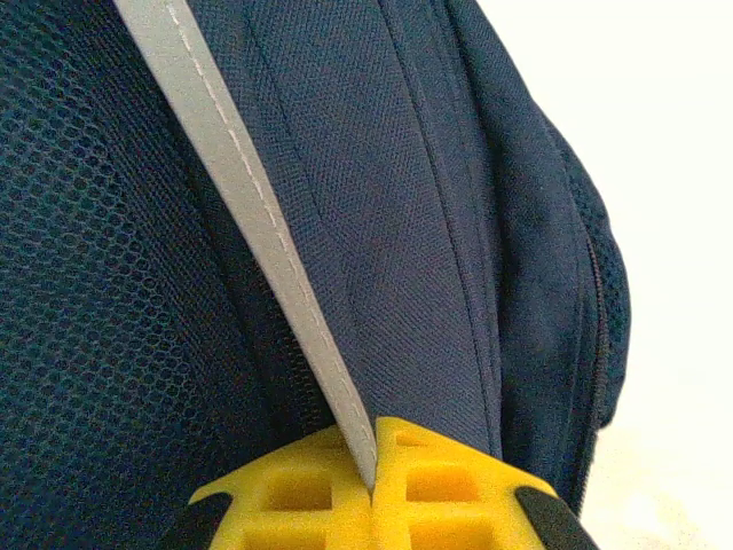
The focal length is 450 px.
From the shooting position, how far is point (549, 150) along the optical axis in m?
0.12

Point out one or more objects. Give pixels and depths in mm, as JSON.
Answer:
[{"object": "student bag", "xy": [401, 229], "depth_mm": 106}]

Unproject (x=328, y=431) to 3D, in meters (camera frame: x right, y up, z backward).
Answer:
(-0.007, -0.029, -0.084)

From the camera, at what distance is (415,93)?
0.11 meters

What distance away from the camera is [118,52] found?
8.2 centimetres

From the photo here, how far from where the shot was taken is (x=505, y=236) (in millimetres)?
129

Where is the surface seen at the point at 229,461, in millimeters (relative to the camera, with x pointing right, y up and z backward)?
(-29, -40, -95)

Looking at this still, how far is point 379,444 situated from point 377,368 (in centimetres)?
2.6

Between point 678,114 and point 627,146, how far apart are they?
0.05 m

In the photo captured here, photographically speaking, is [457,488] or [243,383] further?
[243,383]

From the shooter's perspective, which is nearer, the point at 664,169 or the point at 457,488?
the point at 457,488

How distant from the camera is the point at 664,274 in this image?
0.27 metres

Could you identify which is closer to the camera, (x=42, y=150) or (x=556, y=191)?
(x=42, y=150)

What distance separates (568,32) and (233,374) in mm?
249

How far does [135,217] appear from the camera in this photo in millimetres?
86

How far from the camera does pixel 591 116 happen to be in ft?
0.81

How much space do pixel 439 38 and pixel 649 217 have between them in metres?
0.21

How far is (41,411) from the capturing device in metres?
0.08
